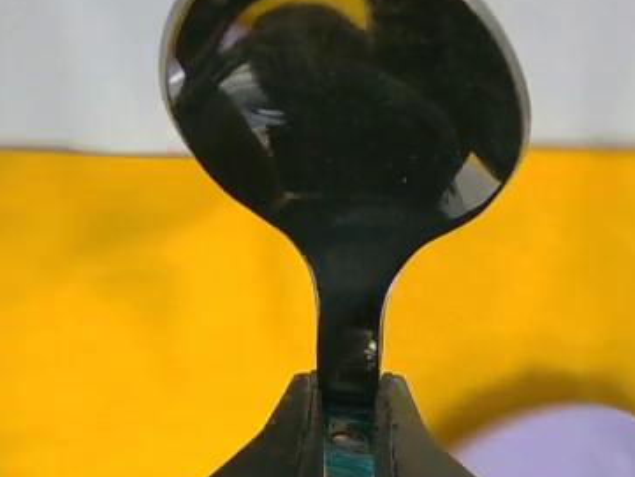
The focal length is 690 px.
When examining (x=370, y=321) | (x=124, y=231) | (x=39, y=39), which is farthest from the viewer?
(x=124, y=231)

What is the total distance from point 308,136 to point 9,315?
0.658 feet

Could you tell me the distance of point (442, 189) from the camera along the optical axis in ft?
0.371

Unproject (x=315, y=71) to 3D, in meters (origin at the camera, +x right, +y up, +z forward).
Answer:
(0.000, 0.024, 0.103)

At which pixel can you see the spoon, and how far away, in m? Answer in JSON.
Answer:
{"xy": [343, 71], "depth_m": 0.103}

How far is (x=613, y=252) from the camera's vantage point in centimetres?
34.1

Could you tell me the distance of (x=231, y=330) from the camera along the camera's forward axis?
0.294 metres

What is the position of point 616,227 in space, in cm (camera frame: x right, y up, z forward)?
(14.8, 0.5, 33.6)

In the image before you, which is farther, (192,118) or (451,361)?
(451,361)

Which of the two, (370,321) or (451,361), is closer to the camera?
(370,321)

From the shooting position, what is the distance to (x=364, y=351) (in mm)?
128

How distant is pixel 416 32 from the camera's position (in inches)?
3.98

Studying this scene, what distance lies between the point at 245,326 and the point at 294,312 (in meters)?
0.022

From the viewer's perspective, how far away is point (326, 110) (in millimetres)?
106

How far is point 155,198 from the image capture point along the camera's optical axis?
0.876 ft

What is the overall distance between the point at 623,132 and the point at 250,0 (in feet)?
0.880

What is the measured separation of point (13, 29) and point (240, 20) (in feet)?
0.551

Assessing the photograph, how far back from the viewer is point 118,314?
0.909 ft
